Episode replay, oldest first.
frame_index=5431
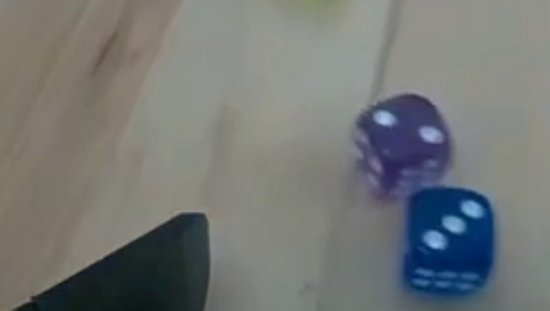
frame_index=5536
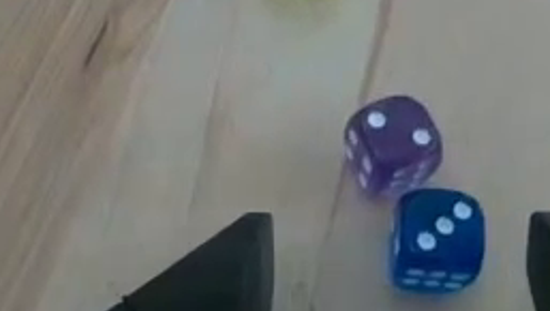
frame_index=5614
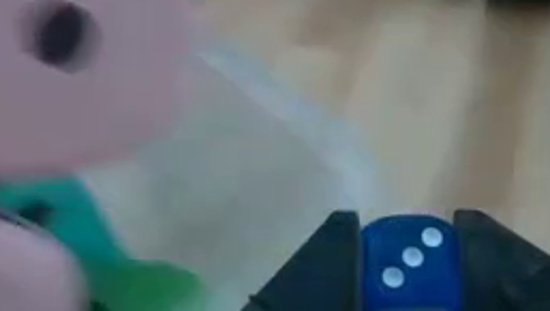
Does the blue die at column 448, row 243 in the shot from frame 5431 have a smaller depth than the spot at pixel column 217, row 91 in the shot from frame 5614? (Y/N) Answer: Y
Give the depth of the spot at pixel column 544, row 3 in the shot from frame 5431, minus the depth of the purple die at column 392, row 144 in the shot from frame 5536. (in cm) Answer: 2.9
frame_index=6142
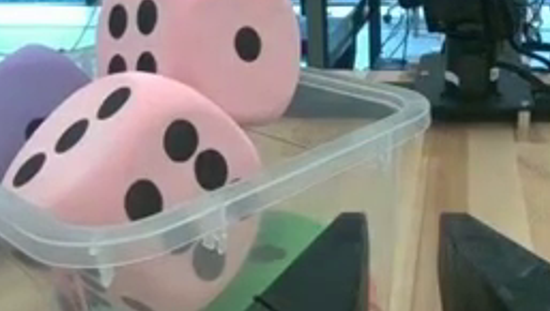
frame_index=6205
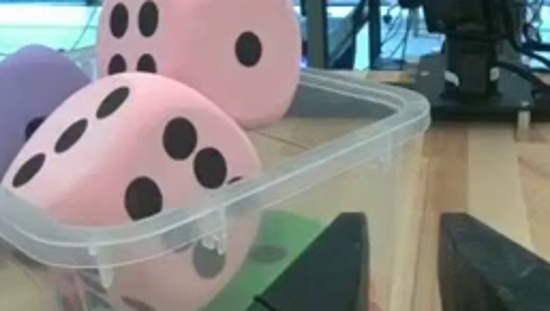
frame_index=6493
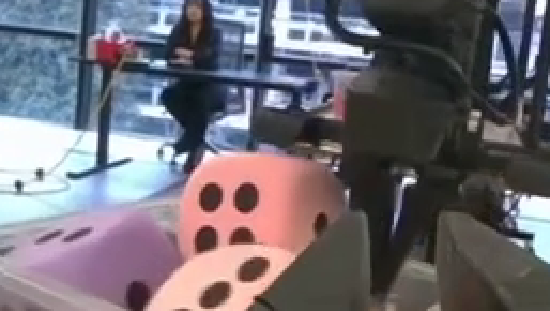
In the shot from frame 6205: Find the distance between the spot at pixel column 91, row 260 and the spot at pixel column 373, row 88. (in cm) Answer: 17.4
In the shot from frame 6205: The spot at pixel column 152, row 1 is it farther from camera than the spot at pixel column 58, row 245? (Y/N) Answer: Y
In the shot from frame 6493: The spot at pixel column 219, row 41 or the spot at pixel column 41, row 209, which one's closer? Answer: spot at pixel column 41, row 209
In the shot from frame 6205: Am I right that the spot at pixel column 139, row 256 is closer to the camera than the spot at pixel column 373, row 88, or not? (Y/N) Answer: Y
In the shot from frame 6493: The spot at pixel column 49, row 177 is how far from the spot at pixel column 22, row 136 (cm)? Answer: 90.0
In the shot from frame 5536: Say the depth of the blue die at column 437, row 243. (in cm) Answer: 10.9
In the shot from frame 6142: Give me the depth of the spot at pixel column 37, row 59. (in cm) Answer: 35.9
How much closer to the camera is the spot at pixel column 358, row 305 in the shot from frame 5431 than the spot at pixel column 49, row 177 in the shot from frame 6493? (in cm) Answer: 438.3
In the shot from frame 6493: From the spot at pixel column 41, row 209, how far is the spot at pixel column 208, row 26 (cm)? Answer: 160.0
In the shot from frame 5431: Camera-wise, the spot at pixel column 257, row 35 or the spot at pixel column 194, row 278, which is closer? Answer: spot at pixel column 194, row 278
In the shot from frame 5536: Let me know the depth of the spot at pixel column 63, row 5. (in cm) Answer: 14.7
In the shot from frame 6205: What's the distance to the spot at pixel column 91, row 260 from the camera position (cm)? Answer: 21.1
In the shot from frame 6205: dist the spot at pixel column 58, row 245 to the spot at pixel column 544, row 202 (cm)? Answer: 42.3
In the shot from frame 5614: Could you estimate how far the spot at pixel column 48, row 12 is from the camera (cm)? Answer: 17.8
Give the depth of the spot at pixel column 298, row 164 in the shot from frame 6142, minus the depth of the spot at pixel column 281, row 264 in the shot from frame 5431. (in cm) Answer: 14.0
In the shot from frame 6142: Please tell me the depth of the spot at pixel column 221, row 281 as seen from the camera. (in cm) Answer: 26.0
